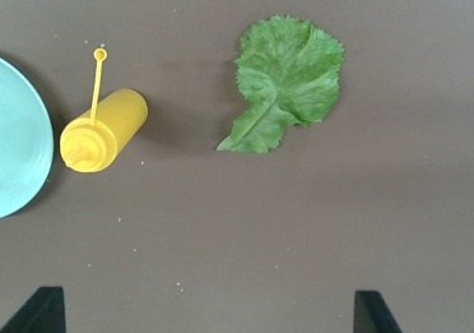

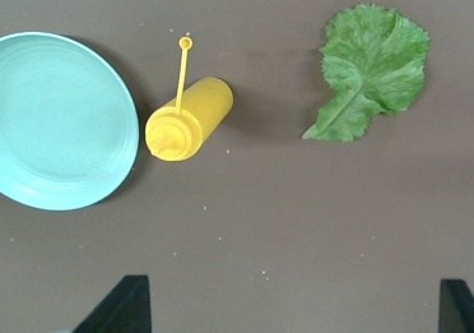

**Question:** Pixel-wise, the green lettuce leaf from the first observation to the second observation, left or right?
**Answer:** right

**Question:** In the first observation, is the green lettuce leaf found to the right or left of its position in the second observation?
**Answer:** left

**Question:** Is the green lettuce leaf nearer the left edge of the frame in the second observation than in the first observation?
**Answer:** no

